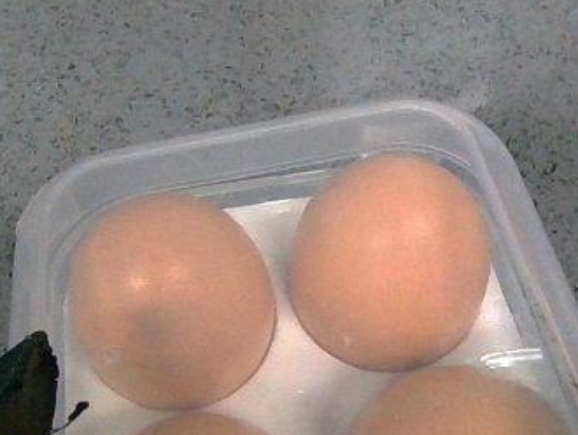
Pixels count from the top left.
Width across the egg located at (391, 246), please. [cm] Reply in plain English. From the image, the width of the egg located at (391, 246) is estimated at 3.8 cm.
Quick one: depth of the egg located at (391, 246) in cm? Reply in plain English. From the viewpoint of this photo, the egg located at (391, 246) is 13.0 cm away.
